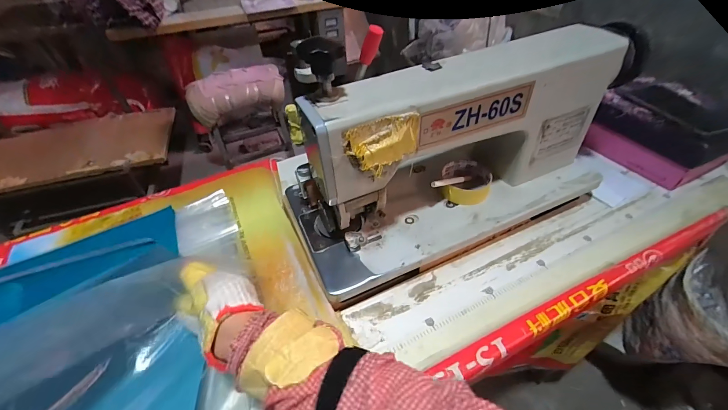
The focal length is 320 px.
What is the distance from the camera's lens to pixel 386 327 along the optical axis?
423 millimetres

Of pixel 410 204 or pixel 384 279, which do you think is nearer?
pixel 384 279

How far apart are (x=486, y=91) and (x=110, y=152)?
170.0 centimetres

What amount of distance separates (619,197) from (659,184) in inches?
3.43

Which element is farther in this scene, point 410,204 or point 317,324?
point 410,204

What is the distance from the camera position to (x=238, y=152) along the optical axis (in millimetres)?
2033

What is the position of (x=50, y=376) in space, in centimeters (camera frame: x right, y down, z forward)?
(-33.1, 18.1, 33.5)

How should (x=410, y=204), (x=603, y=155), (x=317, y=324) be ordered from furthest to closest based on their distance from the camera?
1. (x=603, y=155)
2. (x=410, y=204)
3. (x=317, y=324)

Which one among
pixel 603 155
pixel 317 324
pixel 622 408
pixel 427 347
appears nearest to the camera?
pixel 317 324

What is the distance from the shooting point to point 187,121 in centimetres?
209.1

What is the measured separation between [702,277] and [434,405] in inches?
38.61

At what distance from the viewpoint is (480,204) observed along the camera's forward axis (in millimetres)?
504

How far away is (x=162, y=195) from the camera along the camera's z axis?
601 mm

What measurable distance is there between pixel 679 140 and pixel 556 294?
1.280ft

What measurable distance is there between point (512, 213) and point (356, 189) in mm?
257

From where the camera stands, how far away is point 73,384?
0.33 m

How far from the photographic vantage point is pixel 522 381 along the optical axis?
1055mm

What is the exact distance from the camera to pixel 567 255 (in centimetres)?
49.4

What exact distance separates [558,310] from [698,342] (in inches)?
18.15

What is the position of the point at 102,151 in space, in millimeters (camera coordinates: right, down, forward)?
(-1202, -246, 1460)

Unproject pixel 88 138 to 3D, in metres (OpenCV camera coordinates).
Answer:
(-1.332, -0.320, 1.536)

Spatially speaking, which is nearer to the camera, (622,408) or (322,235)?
(322,235)

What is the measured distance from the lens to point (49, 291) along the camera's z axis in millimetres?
364
